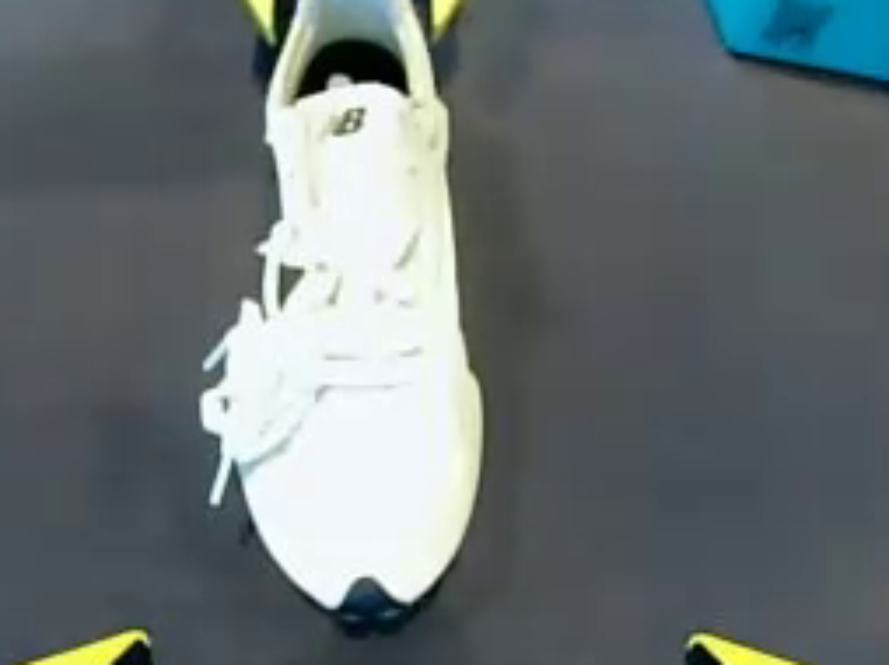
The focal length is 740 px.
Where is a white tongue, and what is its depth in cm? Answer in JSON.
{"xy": [358, 124], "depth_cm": 28.8}
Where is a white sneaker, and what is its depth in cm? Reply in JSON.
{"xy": [344, 411], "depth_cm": 26.7}
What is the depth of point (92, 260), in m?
0.369
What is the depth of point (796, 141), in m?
0.414
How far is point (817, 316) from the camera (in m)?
0.367
